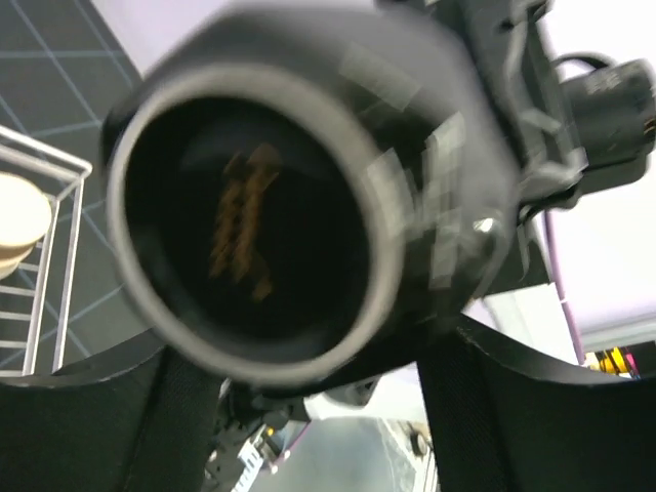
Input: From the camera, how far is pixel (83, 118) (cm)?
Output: 56.2 cm
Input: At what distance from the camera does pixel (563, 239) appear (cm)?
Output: 62.8 cm
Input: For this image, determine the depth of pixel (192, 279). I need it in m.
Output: 0.069 m
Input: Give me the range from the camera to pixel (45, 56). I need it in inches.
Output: 21.7 in
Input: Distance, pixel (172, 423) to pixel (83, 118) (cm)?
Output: 61.1 cm
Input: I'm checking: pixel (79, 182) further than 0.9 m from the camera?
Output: No
